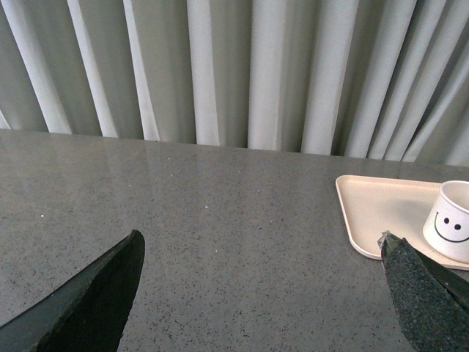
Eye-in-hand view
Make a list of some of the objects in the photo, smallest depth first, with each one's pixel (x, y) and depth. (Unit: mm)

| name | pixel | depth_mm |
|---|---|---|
| white smiley face cup | [445, 229] | 403 |
| beige tray | [371, 207] | 518 |

